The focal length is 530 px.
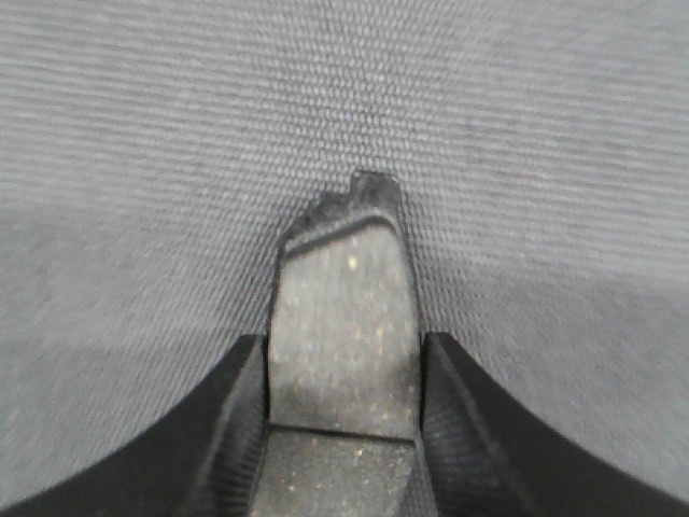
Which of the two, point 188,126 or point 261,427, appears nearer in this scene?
point 261,427

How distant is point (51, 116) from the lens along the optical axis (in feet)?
0.445

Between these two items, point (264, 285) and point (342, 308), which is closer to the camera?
point (342, 308)

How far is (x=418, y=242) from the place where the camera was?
13.9cm

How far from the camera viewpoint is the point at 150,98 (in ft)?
0.441

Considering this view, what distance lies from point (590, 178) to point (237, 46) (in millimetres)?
94

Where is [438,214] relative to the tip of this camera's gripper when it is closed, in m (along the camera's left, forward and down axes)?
(-0.024, 0.017, -0.037)

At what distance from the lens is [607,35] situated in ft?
0.428

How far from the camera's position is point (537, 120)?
13.4 cm

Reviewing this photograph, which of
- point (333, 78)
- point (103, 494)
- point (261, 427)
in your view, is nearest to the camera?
point (103, 494)

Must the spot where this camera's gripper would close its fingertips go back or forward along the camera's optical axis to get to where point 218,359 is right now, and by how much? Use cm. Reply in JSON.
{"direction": "forward", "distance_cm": 2.5}

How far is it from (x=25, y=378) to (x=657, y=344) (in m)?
0.171

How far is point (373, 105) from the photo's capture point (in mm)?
134

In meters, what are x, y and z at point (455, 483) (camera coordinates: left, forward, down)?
(-0.019, 0.091, 0.041)

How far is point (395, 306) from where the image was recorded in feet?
0.372

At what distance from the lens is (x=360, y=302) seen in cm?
11.3

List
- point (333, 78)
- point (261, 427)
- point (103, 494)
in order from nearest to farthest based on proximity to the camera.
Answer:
1. point (103, 494)
2. point (261, 427)
3. point (333, 78)

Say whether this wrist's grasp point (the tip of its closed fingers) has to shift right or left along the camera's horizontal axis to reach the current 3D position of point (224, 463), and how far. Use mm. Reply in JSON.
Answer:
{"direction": "left", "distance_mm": 19}

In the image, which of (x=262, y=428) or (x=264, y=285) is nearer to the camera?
(x=262, y=428)

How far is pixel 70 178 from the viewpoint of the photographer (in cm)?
13.8

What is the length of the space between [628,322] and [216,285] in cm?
10.9

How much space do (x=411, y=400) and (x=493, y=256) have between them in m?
0.046

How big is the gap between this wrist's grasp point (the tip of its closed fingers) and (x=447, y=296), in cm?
3.7

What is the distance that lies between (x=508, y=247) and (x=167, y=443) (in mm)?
96

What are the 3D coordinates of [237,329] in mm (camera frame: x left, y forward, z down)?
(29, 144, 24)

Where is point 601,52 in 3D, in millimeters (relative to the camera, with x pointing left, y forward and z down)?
(-62, 131, -46)
